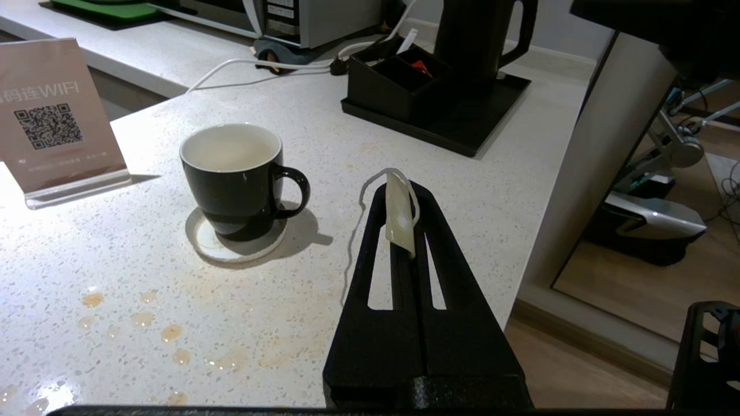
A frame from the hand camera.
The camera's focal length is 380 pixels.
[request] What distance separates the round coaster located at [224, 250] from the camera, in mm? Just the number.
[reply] 384
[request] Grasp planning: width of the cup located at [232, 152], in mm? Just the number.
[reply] 92
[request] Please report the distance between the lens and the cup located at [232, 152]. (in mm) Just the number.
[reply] 378
